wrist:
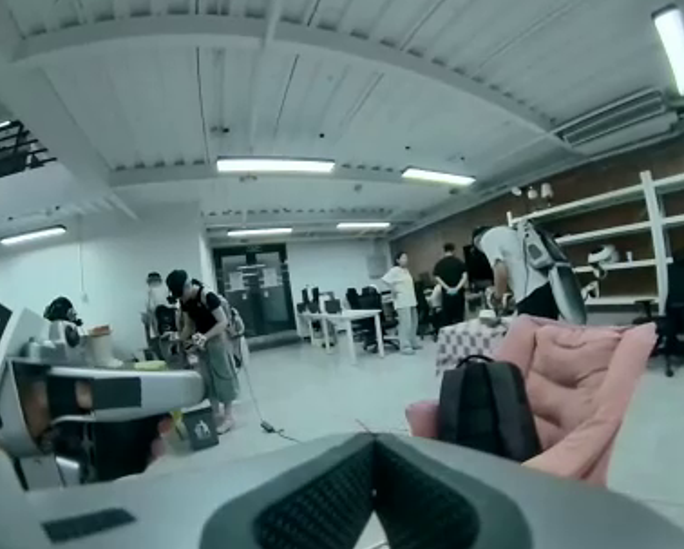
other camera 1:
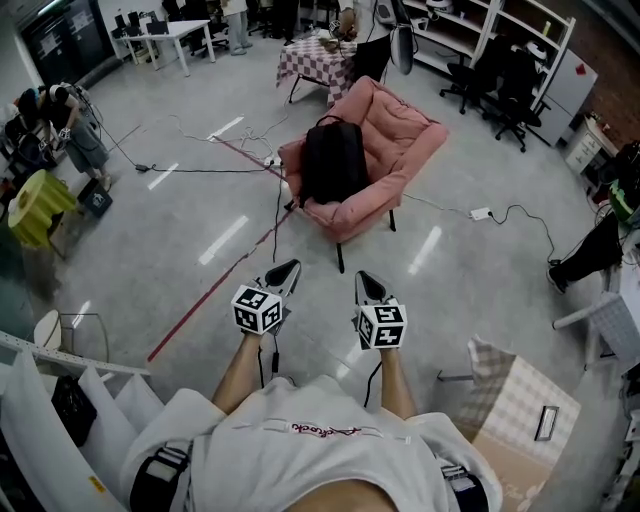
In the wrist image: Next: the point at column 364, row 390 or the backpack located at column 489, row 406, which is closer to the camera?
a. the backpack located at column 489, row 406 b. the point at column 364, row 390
a
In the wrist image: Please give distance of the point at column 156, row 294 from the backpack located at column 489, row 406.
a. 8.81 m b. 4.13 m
b
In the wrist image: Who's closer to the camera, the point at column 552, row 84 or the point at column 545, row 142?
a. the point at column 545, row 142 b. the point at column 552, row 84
b
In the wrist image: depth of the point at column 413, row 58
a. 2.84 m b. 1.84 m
b
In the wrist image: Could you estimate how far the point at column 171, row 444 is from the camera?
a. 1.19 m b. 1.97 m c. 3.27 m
b
